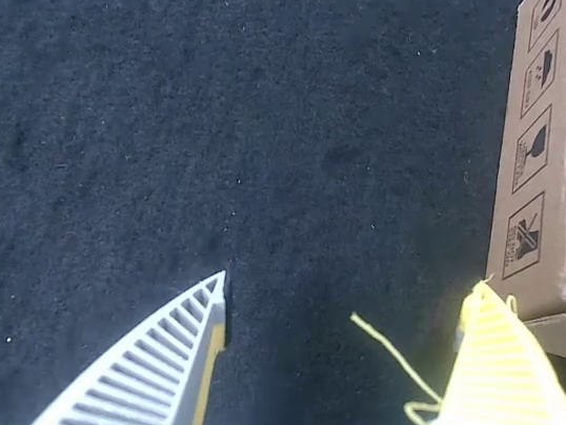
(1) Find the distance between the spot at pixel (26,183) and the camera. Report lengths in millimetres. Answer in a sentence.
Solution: From where the picture was taken, the spot at pixel (26,183) is about 173 millimetres away.
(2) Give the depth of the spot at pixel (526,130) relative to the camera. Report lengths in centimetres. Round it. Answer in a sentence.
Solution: The depth of the spot at pixel (526,130) is 17 centimetres.
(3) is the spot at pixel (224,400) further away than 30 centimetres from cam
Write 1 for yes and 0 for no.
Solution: 0
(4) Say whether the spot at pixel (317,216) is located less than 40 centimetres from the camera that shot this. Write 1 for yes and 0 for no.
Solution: 1
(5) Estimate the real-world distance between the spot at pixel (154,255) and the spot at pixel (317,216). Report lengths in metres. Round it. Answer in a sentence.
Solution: The distance from the spot at pixel (154,255) to the spot at pixel (317,216) is 0.06 metres.
